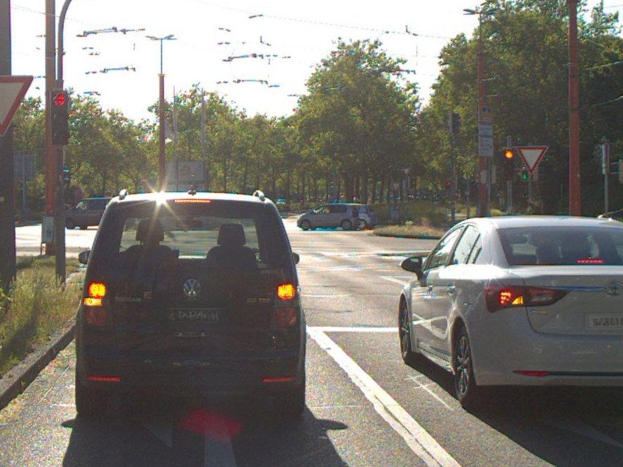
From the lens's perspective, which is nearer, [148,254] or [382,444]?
[382,444]

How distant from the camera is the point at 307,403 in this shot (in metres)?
8.48

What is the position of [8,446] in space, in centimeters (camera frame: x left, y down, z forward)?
(193, 130, 718)

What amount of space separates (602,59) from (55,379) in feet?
225

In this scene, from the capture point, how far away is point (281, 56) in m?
40.8

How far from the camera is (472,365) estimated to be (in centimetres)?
917

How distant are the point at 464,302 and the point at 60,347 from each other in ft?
15.1

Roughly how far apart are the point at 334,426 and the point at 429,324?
286cm

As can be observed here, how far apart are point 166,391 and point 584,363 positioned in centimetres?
298

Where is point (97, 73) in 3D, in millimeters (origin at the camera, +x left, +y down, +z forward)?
(6228, -4469, 32796)

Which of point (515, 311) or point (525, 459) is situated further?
point (515, 311)

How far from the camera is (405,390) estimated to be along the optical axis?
978 cm

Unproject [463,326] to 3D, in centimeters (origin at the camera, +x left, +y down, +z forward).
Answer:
(-125, 73, 963)

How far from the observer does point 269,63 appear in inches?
1431

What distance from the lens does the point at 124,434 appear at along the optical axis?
784 cm

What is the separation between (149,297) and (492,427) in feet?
8.59

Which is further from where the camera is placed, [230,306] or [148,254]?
[148,254]

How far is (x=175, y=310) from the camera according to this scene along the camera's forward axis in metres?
8.00

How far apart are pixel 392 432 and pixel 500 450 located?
0.78 meters

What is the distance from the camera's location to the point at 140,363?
25.5 ft

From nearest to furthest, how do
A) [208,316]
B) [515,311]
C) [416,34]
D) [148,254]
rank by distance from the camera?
[208,316] → [515,311] → [148,254] → [416,34]

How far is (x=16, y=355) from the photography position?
412 inches

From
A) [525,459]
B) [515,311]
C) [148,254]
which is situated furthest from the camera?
[148,254]
